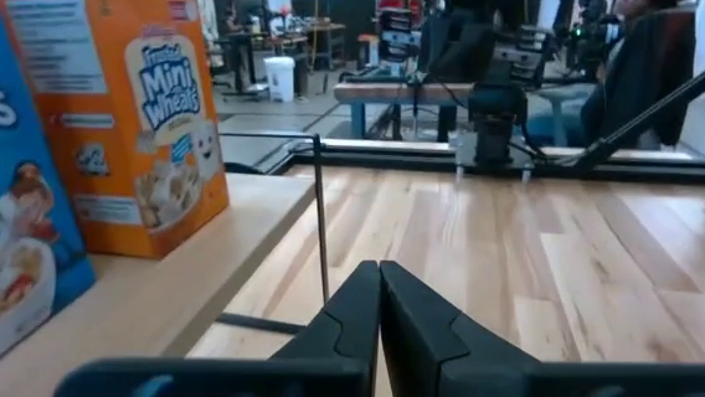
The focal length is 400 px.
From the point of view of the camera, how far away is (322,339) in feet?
0.205

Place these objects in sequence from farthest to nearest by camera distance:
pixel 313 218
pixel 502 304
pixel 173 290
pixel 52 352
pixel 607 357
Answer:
pixel 313 218 → pixel 502 304 → pixel 607 357 → pixel 173 290 → pixel 52 352

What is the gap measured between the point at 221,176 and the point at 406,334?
7.72 inches

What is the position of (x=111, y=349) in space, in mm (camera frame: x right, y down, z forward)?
(-87, 54, 141)

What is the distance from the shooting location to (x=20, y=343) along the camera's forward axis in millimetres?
144

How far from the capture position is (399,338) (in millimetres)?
80

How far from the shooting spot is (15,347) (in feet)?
0.464

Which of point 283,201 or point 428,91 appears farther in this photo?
point 428,91

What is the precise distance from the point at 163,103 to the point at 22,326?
109 millimetres

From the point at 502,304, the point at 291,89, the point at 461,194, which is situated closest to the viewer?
the point at 502,304

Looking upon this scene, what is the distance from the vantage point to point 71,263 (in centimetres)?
16.5

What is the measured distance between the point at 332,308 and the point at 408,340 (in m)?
0.015

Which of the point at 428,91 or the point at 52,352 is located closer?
the point at 52,352

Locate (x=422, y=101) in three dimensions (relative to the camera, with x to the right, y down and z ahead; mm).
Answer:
(307, -427, 1787)

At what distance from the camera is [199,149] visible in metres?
0.221

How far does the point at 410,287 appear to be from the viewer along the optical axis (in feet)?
0.286

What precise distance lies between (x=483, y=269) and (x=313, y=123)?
14.583 ft

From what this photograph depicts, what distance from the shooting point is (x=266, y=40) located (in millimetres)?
5734

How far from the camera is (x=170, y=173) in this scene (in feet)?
0.655

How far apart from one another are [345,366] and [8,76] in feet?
0.543

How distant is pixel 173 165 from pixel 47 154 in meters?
0.056

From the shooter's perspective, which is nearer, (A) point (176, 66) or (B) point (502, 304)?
(A) point (176, 66)

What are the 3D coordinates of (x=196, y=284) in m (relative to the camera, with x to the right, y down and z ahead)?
(-0.070, 0.039, 0.177)
